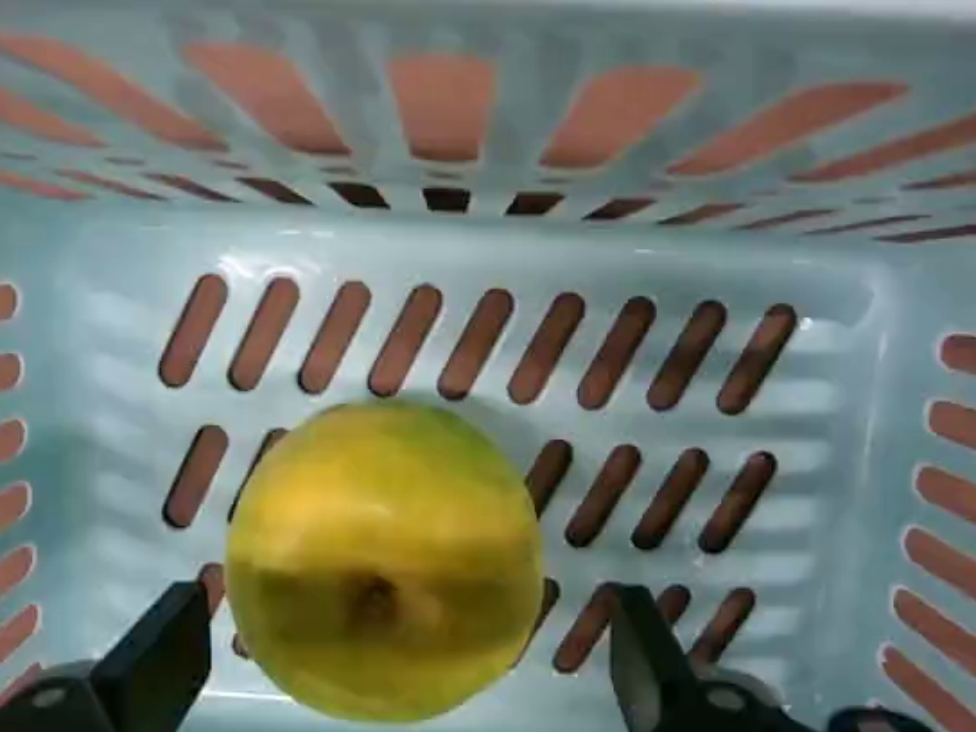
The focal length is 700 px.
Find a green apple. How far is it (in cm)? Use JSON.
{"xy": [384, 562], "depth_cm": 15.8}
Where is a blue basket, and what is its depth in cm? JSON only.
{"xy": [880, 318], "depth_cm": 21.0}
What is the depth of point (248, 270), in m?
0.211
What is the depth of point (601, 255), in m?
0.209
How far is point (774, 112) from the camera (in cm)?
7.5
